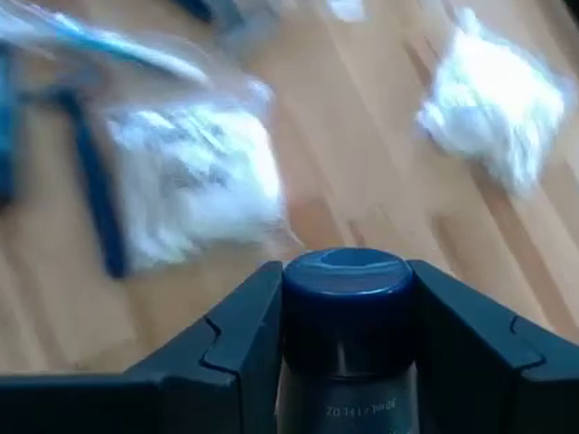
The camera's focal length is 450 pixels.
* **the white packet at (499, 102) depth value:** 27.8 cm
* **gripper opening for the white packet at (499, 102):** 8.9 cm
